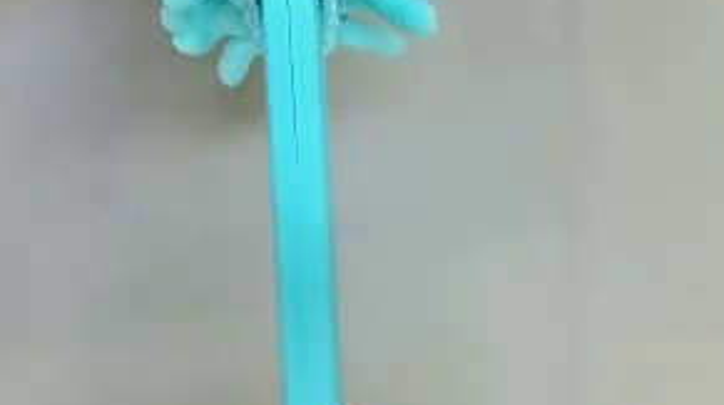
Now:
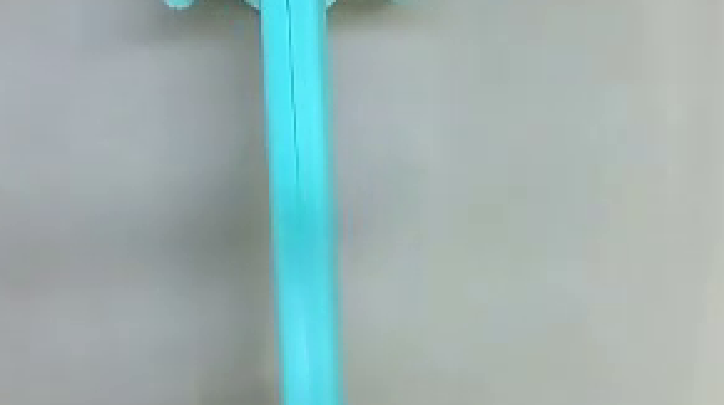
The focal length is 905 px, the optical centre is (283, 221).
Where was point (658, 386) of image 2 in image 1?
[565, 176]
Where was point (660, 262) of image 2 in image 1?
[553, 90]
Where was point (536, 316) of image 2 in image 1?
[470, 132]
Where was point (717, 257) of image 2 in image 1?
[595, 84]
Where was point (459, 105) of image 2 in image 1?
hidden
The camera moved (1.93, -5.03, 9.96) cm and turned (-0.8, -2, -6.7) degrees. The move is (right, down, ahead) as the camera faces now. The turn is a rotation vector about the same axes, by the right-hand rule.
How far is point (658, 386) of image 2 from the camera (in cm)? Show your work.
Match in image 1: (565, 176)
Lens distortion: too large to triangulate
Depth: about 21.6 cm
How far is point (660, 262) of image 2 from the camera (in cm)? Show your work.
Match in image 1: (553, 90)
Lens distortion: too large to triangulate
Depth: about 21.7 cm
